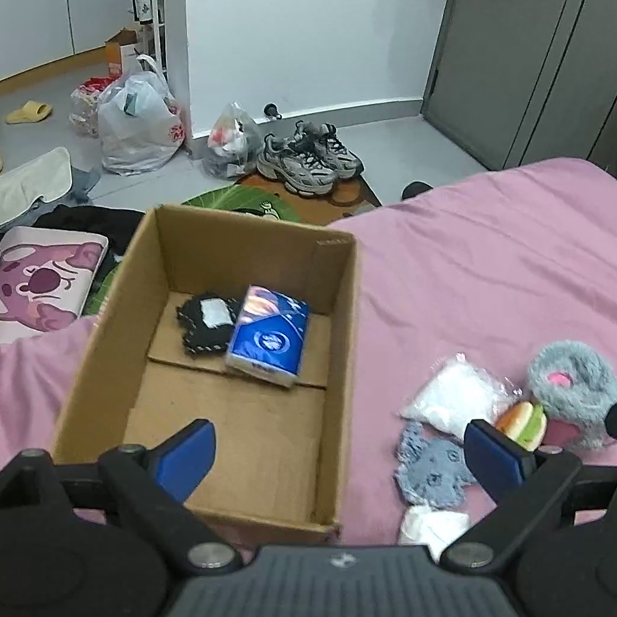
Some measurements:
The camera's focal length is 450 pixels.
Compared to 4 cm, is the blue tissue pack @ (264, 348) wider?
Yep.

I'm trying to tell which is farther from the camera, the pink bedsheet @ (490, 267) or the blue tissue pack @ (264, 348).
The pink bedsheet.

